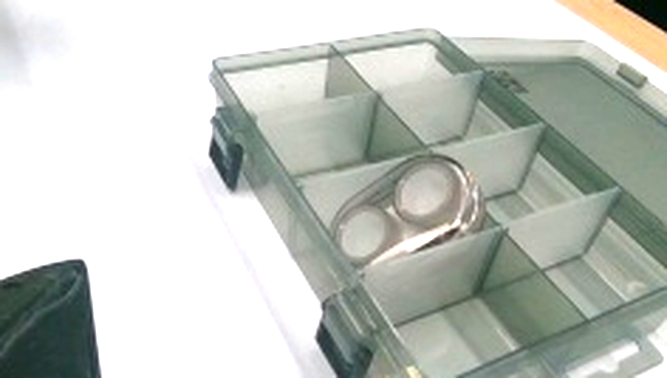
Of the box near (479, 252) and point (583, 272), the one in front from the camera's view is the box near (479, 252).
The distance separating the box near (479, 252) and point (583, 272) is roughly 0.07 metres.
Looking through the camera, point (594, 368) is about 0.20 metres away.
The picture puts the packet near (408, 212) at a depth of 0.24 metres.
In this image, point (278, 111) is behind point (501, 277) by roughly 0.04 metres.
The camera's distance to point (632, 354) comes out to 0.20 metres.
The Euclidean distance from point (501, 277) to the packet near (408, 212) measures 0.04 metres.
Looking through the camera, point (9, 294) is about 0.08 metres away.
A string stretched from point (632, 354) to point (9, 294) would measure 0.20 metres.
